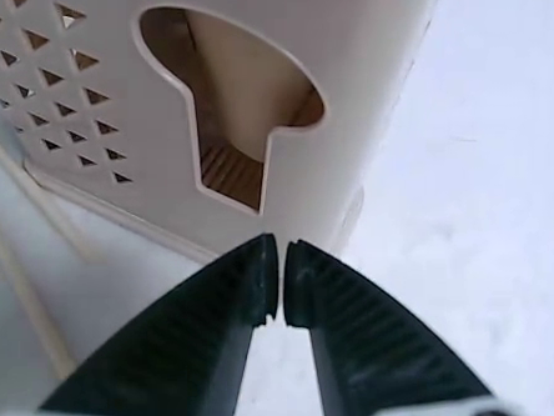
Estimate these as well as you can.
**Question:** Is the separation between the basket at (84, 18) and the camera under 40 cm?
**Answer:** yes

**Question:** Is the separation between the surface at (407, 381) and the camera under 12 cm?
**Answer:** yes

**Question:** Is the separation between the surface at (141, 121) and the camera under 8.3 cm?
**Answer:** no

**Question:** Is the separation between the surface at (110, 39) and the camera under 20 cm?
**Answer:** yes

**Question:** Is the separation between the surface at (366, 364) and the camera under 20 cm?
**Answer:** yes

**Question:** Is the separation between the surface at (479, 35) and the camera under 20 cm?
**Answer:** no

